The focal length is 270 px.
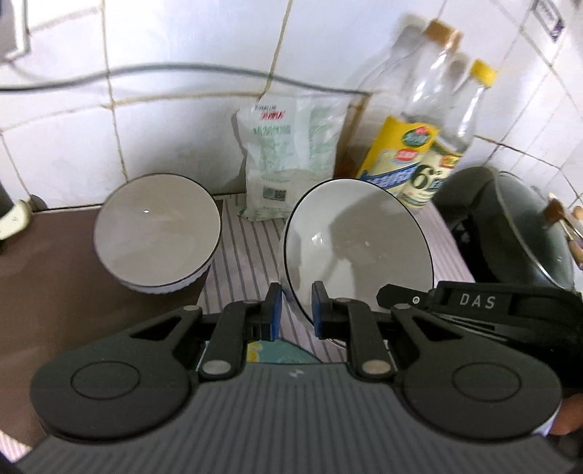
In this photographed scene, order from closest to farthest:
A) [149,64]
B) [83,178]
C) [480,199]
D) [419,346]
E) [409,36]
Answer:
1. [419,346]
2. [149,64]
3. [409,36]
4. [83,178]
5. [480,199]

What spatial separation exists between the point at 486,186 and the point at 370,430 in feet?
1.560

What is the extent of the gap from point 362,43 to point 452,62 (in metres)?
0.132

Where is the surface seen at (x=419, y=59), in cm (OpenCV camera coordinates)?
(11.7, -15.4, 19.6)

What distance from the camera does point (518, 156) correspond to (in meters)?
0.456

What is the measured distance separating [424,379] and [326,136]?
0.862ft

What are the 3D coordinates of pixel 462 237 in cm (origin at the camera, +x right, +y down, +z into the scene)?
(30.2, 2.2, 41.3)

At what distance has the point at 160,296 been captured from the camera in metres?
0.248

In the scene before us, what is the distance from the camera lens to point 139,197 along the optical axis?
0.244m

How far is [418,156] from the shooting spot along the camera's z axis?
26.9cm

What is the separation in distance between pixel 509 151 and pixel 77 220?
0.778m

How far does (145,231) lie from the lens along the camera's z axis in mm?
251

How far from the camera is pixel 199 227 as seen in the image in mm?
261

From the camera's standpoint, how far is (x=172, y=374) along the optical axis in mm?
53

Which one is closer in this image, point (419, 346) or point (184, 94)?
point (419, 346)

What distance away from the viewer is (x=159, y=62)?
6.64 inches

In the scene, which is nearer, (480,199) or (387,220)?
(387,220)

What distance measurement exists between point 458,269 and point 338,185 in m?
0.300

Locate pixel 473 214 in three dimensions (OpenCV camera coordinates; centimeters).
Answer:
(30.7, -1.7, 38.4)

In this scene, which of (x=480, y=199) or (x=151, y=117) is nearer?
(x=151, y=117)

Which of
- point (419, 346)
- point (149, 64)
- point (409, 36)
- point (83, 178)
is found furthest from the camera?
point (83, 178)

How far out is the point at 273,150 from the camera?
0.255 metres

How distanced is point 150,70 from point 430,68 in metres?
0.246
